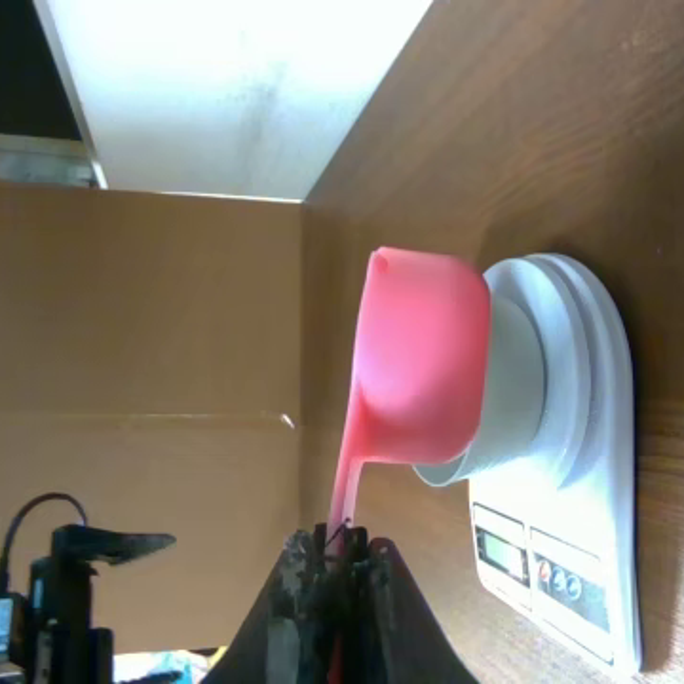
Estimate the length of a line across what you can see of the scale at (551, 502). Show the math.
True size ≈ 21.8 cm
Edge pixels: (544, 255), (557, 638)
Apparent size = √((557 - 544)² + (638 - 255)²) = 383 px
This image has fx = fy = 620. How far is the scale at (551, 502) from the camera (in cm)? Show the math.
Depth = focal length · true size / apparent size = 620 · 21.8 / 383 = 35.3 cm
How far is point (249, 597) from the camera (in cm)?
112.1
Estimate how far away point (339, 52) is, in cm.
68.6
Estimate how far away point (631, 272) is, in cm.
32.2
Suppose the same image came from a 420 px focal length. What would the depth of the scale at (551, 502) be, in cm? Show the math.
Depth = focal length · true size / apparent size = 420 · 21.8 / 383 = 23.9 cm
